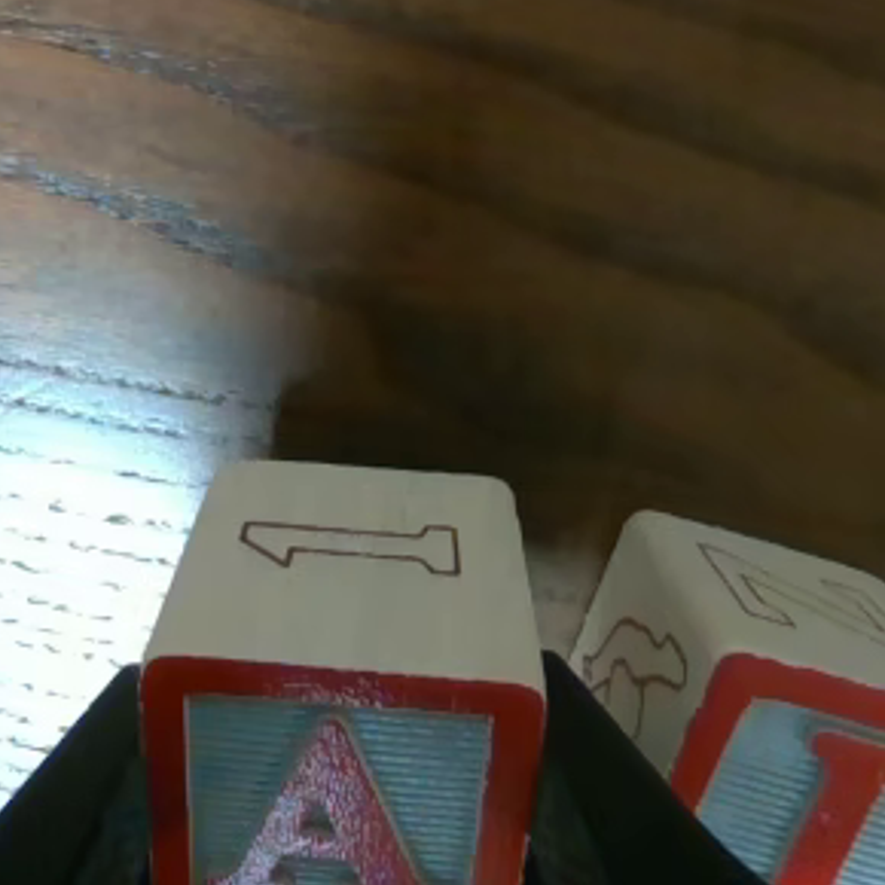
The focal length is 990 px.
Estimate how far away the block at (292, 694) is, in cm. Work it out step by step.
Actual span ~ 2.9 cm
Edge pixels: (141, 694), (541, 694)
Span in pixels = 541 - 141 = 400 px
Depth = focal length * actual span / span in pixels = 990 * 2.9 / 400 = 7.2 cm
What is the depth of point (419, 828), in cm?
7.3
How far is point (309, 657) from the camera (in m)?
0.072
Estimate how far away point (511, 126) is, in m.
0.100
